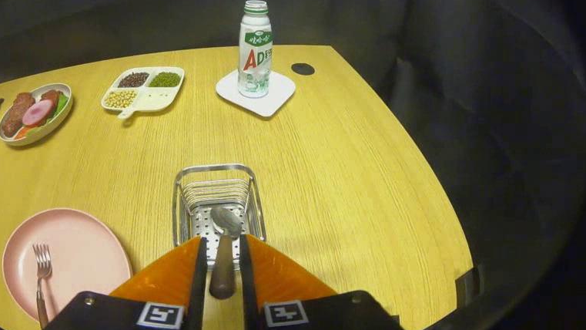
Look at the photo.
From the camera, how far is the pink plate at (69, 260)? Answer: Roughly 201 millimeters
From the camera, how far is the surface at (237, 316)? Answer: Roughly 225 millimeters
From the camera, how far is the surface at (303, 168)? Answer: Roughly 370 millimeters
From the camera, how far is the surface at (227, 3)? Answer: Roughly 487 millimeters
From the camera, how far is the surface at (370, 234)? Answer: Roughly 316 millimeters
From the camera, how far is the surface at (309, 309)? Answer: Roughly 75 millimeters
